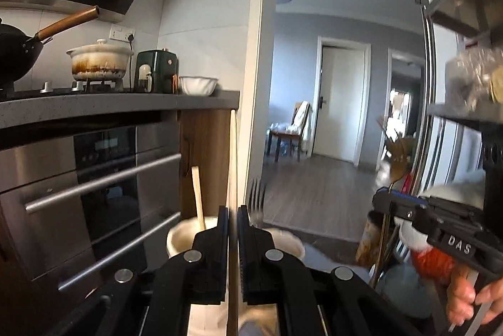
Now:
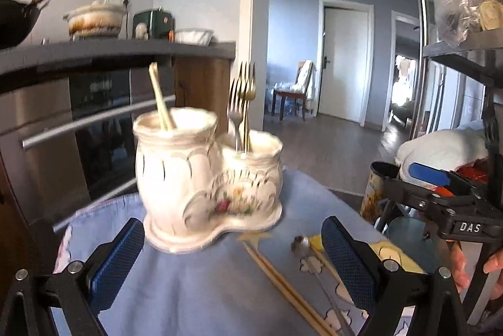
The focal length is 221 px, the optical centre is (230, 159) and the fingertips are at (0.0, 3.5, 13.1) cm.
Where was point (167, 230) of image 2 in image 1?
[197, 327]
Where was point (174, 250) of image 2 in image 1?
out of view
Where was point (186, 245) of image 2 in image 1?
out of view
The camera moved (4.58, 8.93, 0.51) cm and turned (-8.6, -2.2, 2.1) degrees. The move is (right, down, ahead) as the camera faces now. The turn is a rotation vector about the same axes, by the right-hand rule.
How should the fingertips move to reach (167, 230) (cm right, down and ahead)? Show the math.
In image 1: (197, 327)
Lens distortion: too large to triangulate
Estimated depth ~ 22.7 cm
Right of the camera ~ -7.0 cm
Down from the camera ~ 7.7 cm
From the fingertips = (right, down, depth) - fingertips = (-7.0, 7.7, 22.7) - (0.0, 3.5, 13.1) = (-7.0, 4.2, 9.6) cm
Is that point where the fingertips would close? no
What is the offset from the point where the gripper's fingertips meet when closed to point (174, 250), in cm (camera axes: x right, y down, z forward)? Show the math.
In image 1: out of view, so can't triangulate
Estimated depth ~ 22.7 cm
Right of the camera ~ -6.3 cm
Down from the camera ~ 10.1 cm
From the fingertips = (right, down, depth) - fingertips = (-6.3, 10.1, 22.7) - (0.0, 3.5, 13.1) = (-6.3, 6.6, 9.6) cm
Is that point where the fingertips would close? no
